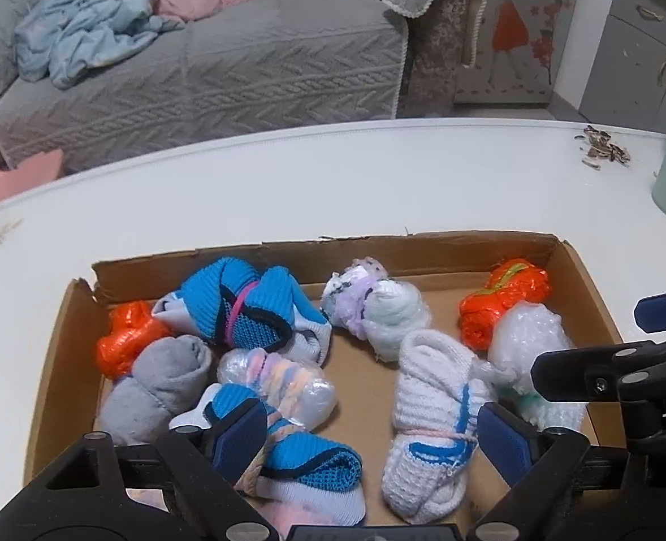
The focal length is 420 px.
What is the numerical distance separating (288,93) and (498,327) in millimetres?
978

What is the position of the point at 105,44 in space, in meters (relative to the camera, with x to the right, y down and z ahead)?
(-0.584, -0.577, 0.849)

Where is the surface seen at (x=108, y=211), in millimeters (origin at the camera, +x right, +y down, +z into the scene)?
(-212, -59, 357)

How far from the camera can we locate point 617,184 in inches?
14.98

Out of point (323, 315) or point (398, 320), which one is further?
point (323, 315)

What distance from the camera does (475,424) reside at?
0.569ft

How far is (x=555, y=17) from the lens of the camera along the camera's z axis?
115.0 centimetres

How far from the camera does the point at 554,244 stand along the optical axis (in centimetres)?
25.6

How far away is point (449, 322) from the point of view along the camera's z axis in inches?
10.27

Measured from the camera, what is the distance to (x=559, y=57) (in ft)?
4.202

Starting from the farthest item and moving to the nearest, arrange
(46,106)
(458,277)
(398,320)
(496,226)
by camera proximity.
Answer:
(46,106)
(496,226)
(458,277)
(398,320)

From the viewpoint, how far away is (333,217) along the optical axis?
13.30 inches

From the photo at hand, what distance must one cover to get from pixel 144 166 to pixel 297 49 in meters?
0.695

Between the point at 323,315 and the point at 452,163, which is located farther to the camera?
the point at 452,163

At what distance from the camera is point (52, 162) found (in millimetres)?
892

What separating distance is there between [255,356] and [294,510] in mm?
82

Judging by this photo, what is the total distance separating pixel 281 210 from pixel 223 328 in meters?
0.145
